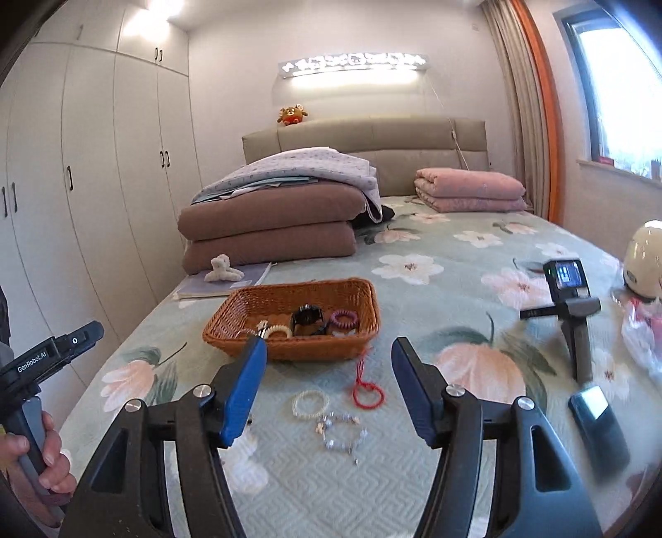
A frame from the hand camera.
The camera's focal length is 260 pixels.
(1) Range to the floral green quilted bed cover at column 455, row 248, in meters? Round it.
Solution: About 0.75 metres
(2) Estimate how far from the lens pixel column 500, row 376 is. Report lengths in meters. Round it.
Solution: About 0.30 metres
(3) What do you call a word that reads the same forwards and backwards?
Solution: A palindrome
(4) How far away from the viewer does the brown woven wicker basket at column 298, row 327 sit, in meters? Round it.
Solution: About 0.44 metres
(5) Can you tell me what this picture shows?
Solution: A bedroom seen from behind a pair of black gripper jaws, with a basket of bracelets and other jewelry sitting on a flower-patterned bed.
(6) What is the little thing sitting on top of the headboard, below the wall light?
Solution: An orange plush toy
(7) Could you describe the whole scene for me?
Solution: A large bed with a pale green floral cover fills the room, with folded bedding stacked near its padded headboard and a wicker basket of bracelets in the middle. Tall white wardrobes line the left wall, while a curtained window lets in light on the right. Black gripper jaws reach in from the bottom, and a hand holds a handheld device at the left edge.
